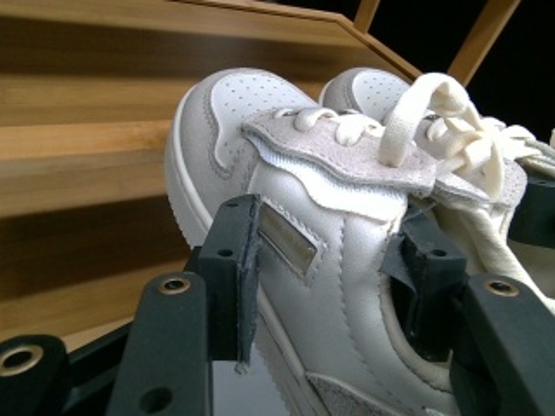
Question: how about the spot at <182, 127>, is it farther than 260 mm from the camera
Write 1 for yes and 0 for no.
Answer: 0

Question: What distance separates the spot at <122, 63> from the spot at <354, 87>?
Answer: Around 147 mm

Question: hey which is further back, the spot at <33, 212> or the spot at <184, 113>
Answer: The spot at <33, 212>

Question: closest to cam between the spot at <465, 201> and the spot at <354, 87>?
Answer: The spot at <465, 201>

